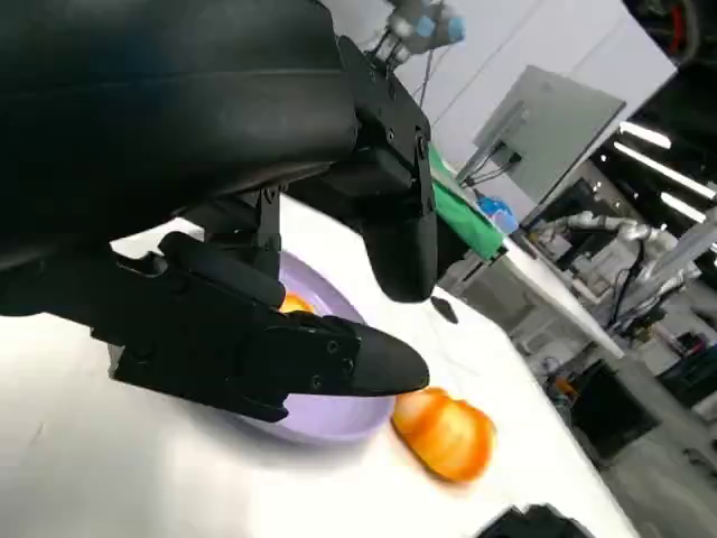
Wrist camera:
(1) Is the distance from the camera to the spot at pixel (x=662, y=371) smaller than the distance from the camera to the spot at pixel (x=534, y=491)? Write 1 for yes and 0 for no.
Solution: 0
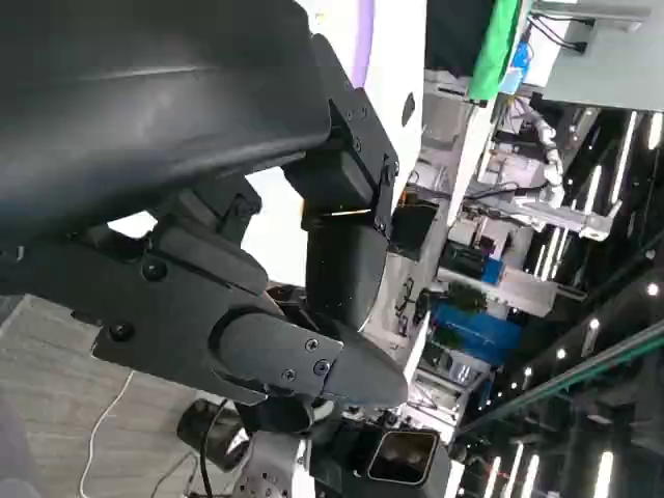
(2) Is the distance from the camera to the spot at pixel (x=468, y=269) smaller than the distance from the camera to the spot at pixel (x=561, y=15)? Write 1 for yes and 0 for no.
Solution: 0
